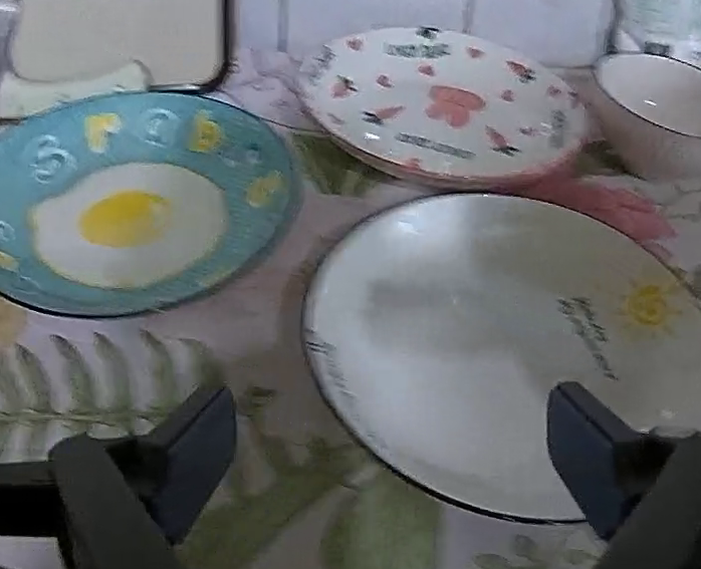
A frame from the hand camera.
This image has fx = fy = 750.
<question>What's the depth to the spot at (75, 292)?</question>
<answer>0.365 metres</answer>
<question>At what distance from the camera does the spot at (349, 96) appear?</question>
<answer>0.521 metres</answer>
<question>Tell me by how much the spot at (59, 42) is farther from the camera than the spot at (470, 556).</question>
<answer>0.188 metres</answer>
<question>what is distance of the spot at (302, 424) to the camera</question>
<answer>0.336 metres</answer>
<question>Depth estimate for the spot at (446, 401), please.</question>
<answer>0.347 metres</answer>
<question>Judge whether the spot at (617, 34) lies more than 0.4 metres away from the camera. True or false?</question>
<answer>True</answer>
